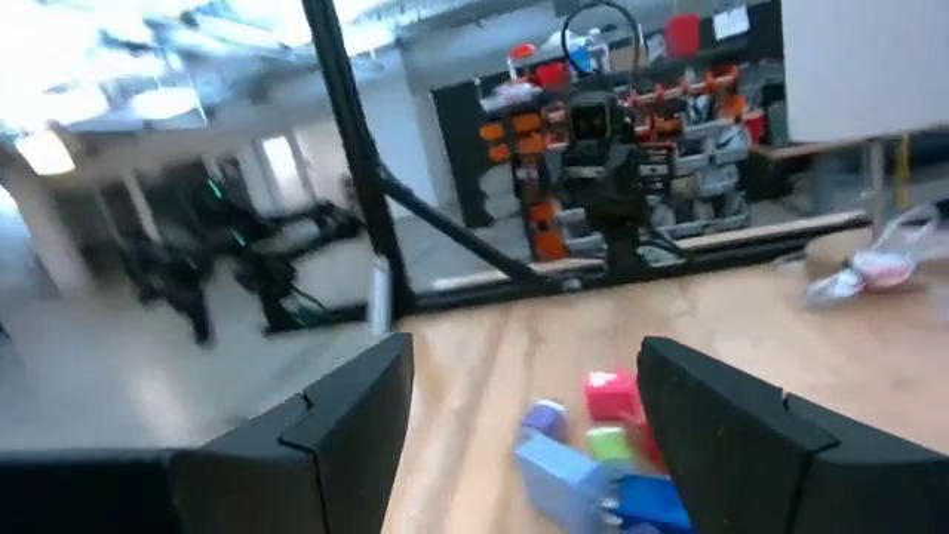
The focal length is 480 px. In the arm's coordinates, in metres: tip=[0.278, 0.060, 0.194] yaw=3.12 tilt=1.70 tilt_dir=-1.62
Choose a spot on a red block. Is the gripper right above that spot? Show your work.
Red block: pixel (611, 392)
Going straight down, the gripper lands: below the image
Offset right in the image ~ 0.070 m
Offset up in the image ~ 0.268 m
Image right, in the arm's axes = (cos(yaw), sin(yaw)) = (cos(3.12), sin(3.12)) = (-1.000, 0.022)
Image up, in the arm's axes = (-sin(yaw), cos(yaw)) = (-0.022, -1.000)
Move = offset right * image right + offset up * image up = 0.070 * (-1.000, 0.022) + 0.268 * (-0.022, -1.000) = (-0.076, -0.266) m
New position = tip + move = (0.278, 0.060) + (-0.076, -0.266) = (0.202, -0.206) m
Distance to move = sqrt((-0.076)**2 + (-0.266)**2) = 0.277 m
Lined up (within 0.02 m)? 0.277 >= 0.02, so no
